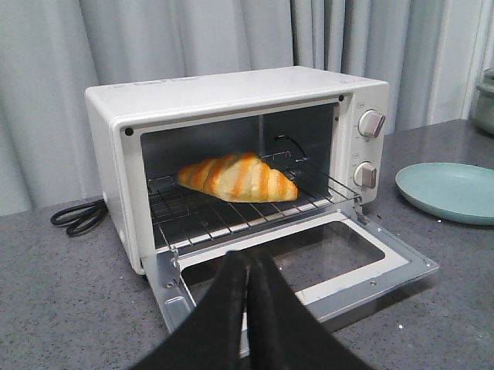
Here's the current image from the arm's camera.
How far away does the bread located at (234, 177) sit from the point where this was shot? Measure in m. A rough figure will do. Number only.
0.45
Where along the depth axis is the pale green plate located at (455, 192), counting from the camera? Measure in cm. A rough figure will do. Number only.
63
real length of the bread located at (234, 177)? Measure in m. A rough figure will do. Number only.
0.14
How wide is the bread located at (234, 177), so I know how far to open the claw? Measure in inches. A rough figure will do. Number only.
2
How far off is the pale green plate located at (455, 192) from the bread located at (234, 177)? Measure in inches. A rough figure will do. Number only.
16
